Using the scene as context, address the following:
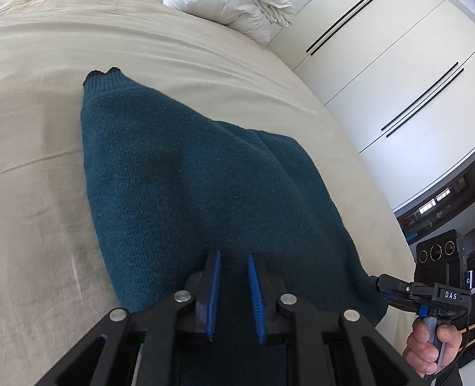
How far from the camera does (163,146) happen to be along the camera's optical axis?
0.12m

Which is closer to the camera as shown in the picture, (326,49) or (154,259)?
(154,259)

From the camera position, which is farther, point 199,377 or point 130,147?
point 130,147

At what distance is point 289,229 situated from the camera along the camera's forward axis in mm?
137

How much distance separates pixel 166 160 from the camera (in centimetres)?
11.7

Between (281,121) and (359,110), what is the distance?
142.7cm

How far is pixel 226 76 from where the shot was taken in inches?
13.77

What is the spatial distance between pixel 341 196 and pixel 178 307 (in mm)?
351

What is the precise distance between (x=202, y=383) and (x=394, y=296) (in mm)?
160

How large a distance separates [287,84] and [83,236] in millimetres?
690

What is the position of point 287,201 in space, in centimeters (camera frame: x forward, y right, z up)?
(14.8, 3.6, -0.6)

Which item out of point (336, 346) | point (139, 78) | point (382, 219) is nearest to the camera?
point (336, 346)

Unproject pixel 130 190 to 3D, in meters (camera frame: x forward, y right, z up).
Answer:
(0.096, -0.053, 0.002)

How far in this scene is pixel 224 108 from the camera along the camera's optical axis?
10.62 inches

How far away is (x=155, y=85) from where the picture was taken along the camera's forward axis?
0.21m

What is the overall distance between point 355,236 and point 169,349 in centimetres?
32.8

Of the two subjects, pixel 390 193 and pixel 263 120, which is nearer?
pixel 263 120

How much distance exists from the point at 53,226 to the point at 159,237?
2.70 inches

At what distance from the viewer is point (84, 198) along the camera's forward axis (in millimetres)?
106

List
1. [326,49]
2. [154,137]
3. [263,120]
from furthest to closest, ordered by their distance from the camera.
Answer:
[326,49] → [263,120] → [154,137]

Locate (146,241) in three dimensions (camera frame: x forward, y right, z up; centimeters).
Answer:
(8.8, -4.1, -2.2)

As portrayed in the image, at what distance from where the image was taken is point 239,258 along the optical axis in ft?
0.37

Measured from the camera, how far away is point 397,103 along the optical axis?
1122 millimetres
